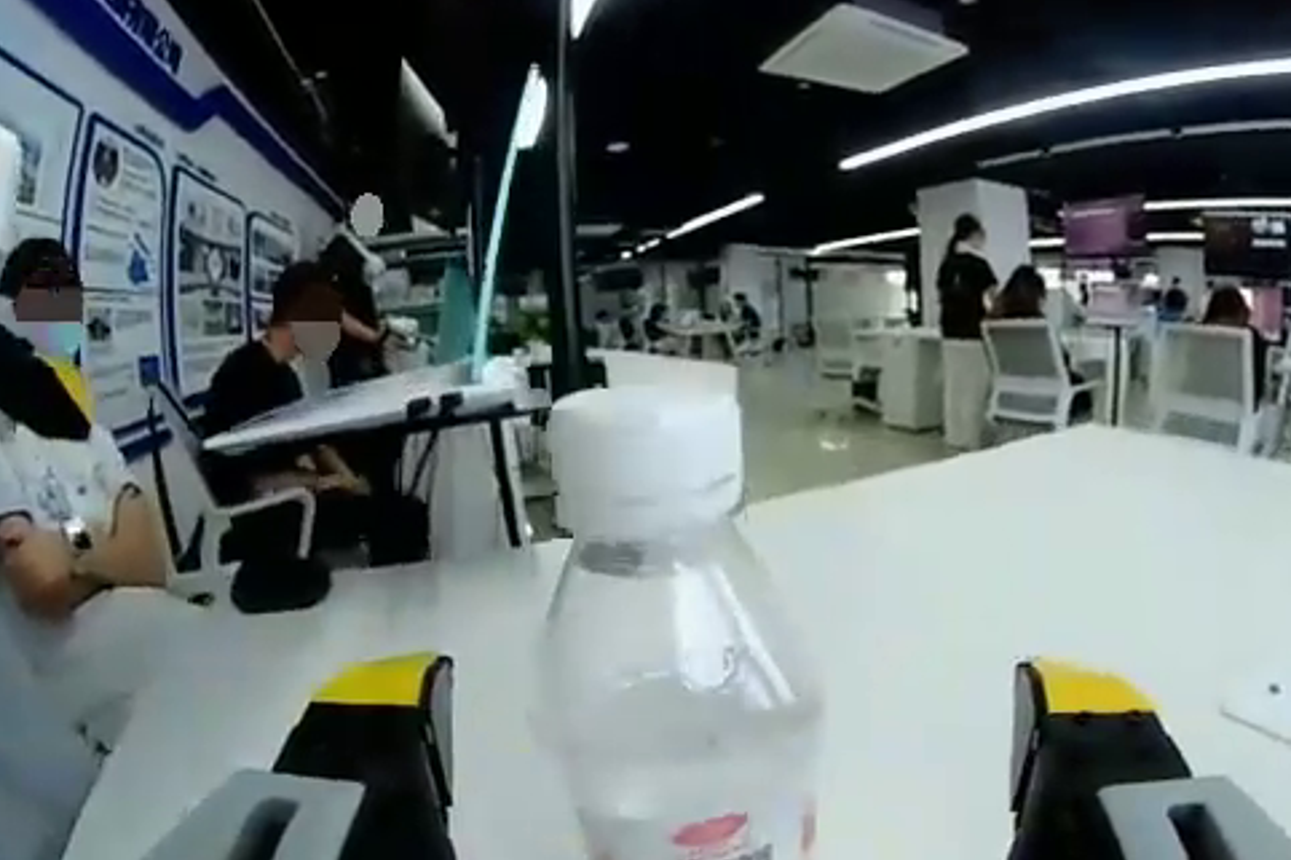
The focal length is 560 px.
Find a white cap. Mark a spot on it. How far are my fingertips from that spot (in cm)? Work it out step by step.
Where the fingertips would meet: pixel (775, 647), depth ≈ 12.8 cm
White cap: pixel (644, 456), depth ≈ 8.3 cm
Ahead = object depth - fingertip depth = 8.3 - 12.8 = -4.5 cm
Right of the fingertips ≈ -2.4 cm
Down from the fingertips ≈ -5.0 cm
Distance = √(ahead² + right² + down²) = √((-4.5)² + (-2.4)² + (-5.0)²) = 7.1 cm
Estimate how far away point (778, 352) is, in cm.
556.6
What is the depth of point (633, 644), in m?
0.085
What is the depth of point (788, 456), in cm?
359.9
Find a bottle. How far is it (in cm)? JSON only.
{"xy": [681, 692], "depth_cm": 8.3}
